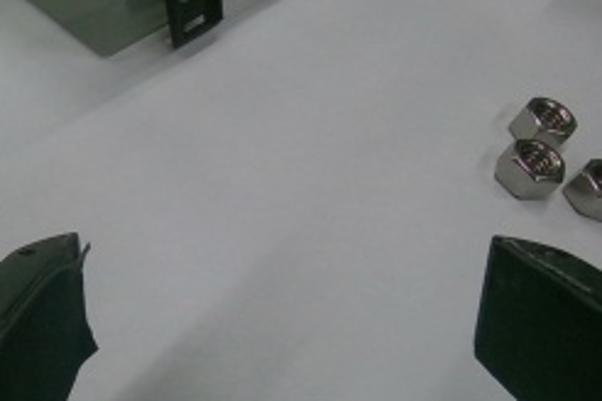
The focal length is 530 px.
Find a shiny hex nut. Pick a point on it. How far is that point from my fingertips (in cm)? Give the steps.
Where the fingertips would meet: at (274, 268), depth ≈ 11.2 cm
Shiny hex nut: at (542, 123), depth ≈ 21.2 cm
Ahead = object depth - fingertip depth = 21.2 - 11.2 = 10.0 cm
Right of the fingertips ≈ 11.6 cm
Down from the fingertips ≈ -5.7 cm
Straight-line distance = √(ahead² + right² + down²) = √(10.0² + 11.6² + (-5.7)²) = 16.3 cm
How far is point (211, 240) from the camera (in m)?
0.168
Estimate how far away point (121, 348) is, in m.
0.145
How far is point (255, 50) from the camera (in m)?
0.220
